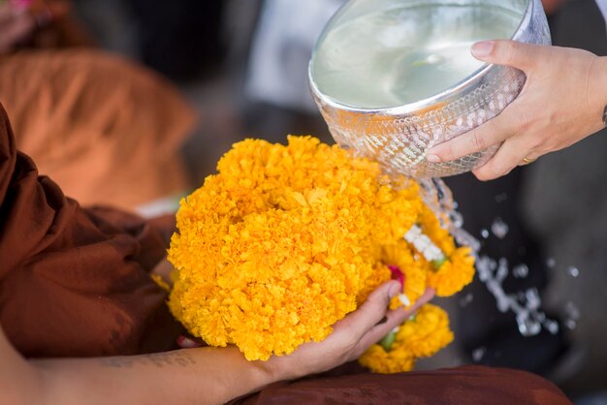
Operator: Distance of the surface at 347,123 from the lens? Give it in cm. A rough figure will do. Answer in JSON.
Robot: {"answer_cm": 113}
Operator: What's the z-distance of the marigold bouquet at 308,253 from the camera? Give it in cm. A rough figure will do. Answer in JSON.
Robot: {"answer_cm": 112}
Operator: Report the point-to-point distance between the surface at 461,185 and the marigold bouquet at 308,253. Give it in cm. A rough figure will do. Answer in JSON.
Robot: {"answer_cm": 59}
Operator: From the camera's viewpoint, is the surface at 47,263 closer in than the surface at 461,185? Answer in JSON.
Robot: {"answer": true}
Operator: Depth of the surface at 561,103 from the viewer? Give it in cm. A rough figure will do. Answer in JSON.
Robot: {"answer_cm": 113}
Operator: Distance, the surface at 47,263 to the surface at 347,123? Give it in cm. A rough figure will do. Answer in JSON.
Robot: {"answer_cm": 34}
